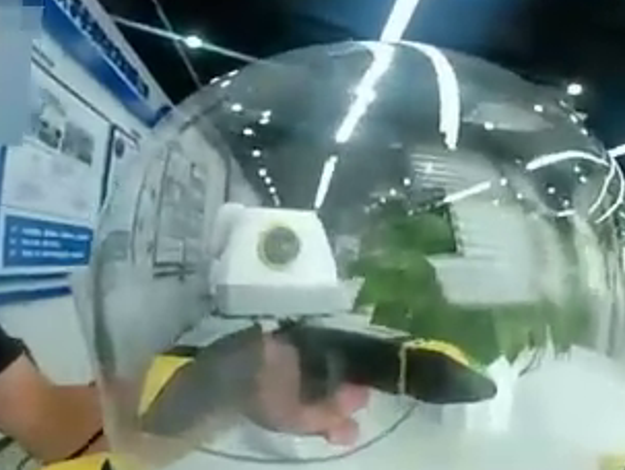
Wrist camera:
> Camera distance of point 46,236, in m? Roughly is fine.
~2.2 m.
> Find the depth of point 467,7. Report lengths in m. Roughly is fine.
~2.6 m.
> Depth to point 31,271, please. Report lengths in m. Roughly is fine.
~2.0 m.
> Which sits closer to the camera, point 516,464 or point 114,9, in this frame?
Point 516,464.
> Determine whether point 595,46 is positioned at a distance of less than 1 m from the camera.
No.
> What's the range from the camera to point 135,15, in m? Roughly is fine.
~3.0 m.
